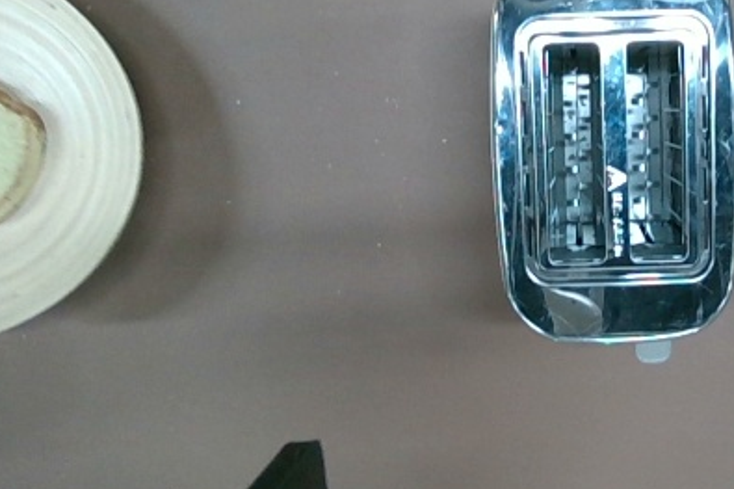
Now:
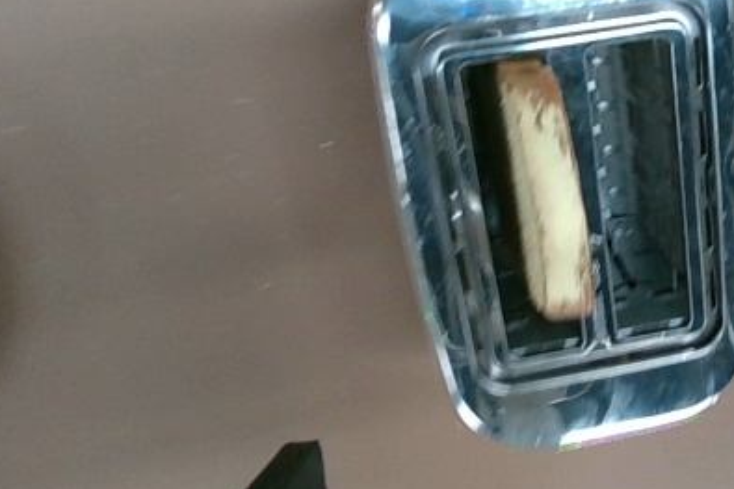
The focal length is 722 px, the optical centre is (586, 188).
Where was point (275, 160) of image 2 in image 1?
[404, 148]
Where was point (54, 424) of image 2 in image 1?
[204, 333]
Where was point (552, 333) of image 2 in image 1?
[583, 253]
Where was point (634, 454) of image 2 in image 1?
[651, 448]
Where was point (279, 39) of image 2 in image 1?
[424, 60]
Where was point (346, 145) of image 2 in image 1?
[457, 143]
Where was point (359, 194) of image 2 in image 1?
[460, 181]
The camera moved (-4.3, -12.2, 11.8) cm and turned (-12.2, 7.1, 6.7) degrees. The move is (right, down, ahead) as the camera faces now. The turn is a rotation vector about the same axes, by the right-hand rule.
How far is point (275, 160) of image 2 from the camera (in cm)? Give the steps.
In image 1: (404, 148)
Lens distortion: small
Without the rotation = (404, 148) rotated by (12.2, -7.1, -6.7) degrees = (284, 14)
Shift in y = 14 - 160 = -146 px
Pixels from centre = 14 - 188 = -174 px
Depth = (focal length × move down - pixels from centre × move ahead) / shift = (722 × (-12.2) - (-174) × 11.8) / (-146) = (-8808.4 - (-2053.2)) / (-146) = -6755.2 / (-146) = 46.3 cm
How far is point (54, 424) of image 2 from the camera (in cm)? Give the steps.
In image 1: (204, 333)
Lens distortion: small
Without the rotation = (204, 333) rotated by (12.2, -7.1, -6.7) degrees = (106, 233)
Shift in y = 233 - 424 = -191 px
Pixels from centre = 233 - 188 = 45 px
Depth = (focal length × move down - pixels from centre × move ahead) / shift = (722 × (-12.2) - 45 × 11.8) / (-191) = (-8808.4 - 531) / (-191) = -9339.4 / (-191) = 48.9 cm
